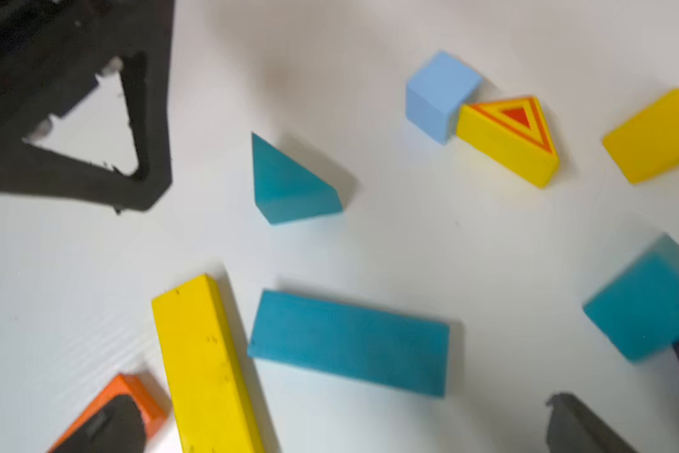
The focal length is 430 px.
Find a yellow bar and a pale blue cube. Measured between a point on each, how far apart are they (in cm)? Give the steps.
Yellow bar: at (209, 390), depth ≈ 19.5 cm
Pale blue cube: at (439, 94), depth ≈ 23.2 cm
Offset in the image plane ≈ 17.4 cm
Depth offset = 23.2 - 19.5 = 3.7 cm
Distance = √(offset in the image plane² + depth offset²) = √(17.4² + 3.7²) = 17.8 cm
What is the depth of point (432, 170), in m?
0.242
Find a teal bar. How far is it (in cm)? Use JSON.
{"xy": [350, 341], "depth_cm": 19.6}
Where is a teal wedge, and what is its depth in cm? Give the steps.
Position in the image: (287, 186)
Opposite edges: (265, 218), (302, 165)
Size in the image = √((302 - 265)² + (218 - 165)²) = 65 px
Actual size ≈ 3.3 cm
Depth = focal length × actual size / size in the image = 430 × 3.3 / 65 = 21.8 cm
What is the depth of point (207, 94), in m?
0.280
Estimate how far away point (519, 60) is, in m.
0.267
